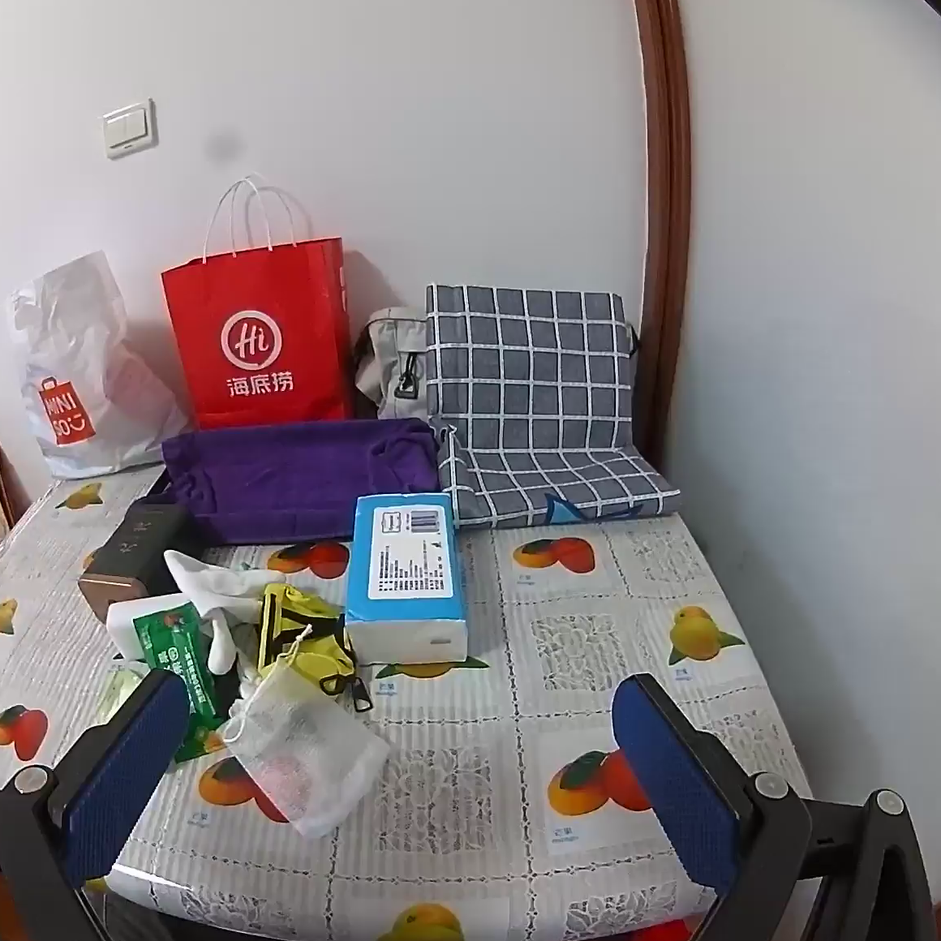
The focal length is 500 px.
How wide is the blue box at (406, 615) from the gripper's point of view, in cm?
8.9 centimetres.

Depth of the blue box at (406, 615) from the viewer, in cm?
36.1 centimetres.

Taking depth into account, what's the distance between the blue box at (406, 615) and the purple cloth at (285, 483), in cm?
31.0 centimetres.

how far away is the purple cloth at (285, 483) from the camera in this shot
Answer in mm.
605 millimetres.

